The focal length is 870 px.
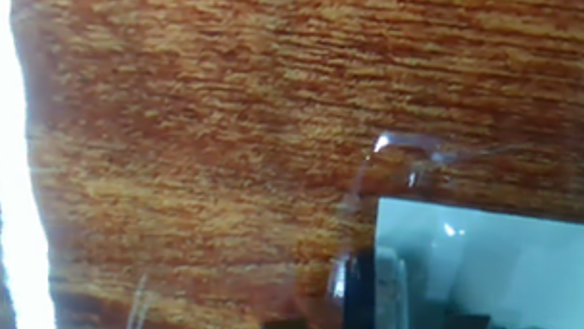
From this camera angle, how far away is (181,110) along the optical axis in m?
0.236

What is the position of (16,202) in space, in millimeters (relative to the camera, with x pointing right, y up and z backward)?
(-79, -10, -264)

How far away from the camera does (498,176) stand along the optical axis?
0.229 metres

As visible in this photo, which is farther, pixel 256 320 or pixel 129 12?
pixel 256 320

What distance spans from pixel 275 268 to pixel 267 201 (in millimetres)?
24

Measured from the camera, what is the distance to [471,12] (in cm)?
20.4

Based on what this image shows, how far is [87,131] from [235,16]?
57 millimetres

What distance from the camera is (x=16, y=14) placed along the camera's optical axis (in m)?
0.228

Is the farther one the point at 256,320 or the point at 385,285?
the point at 256,320

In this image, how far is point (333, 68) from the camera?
22.0 cm

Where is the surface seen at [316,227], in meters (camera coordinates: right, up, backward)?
(0.007, -0.018, -0.250)

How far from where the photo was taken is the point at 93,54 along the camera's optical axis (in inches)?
9.09

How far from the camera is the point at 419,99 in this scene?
0.220 metres

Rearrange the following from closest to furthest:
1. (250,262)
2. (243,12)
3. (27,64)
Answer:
1. (243,12)
2. (27,64)
3. (250,262)

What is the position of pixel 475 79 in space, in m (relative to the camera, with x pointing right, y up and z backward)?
(0.046, 0.021, -0.214)

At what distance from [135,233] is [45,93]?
0.162 ft

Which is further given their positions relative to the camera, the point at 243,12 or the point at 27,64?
the point at 27,64

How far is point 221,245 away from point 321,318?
0.126 feet

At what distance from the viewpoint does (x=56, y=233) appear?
0.880 feet

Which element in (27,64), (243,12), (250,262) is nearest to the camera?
(243,12)

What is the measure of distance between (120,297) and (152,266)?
0.018 m

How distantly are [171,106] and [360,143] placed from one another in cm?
5.1

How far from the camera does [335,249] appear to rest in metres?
0.253
